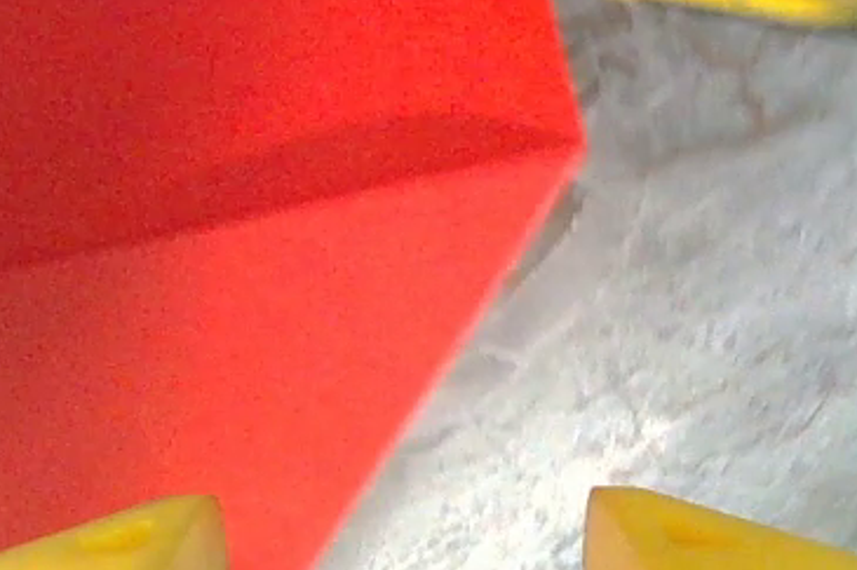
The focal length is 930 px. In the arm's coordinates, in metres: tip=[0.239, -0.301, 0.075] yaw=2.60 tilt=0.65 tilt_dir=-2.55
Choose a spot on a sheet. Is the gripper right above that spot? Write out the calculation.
Sheet: at (165, 57)
Spot straight below the gripper: (335, 493)
Gap right in the image ≈ -0.022 m
Gap up in the image ≈ 0.059 m
Image right, in the arm's axes = (cos(yaw), sin(yaw)) = (cos(2.60), sin(2.60)) = (-0.857, 0.516)
Image up, in the arm's axes = (-sin(yaw), cos(yaw)) = (-0.516, -0.857)
Move = gap right × image right + gap up × image up = -0.022 × (-0.857, 0.516) + 0.059 × (-0.516, -0.857) = (-0.012, -0.062) m
Goal = tip + move = (0.239, -0.301) + (-0.012, -0.062) = (0.227, -0.363) m
Length of the move = √((-0.012)² + (-0.062)²) = 0.063 m
Lined up (within 0.02 m)? 0.063 ≥ 0.02, so no
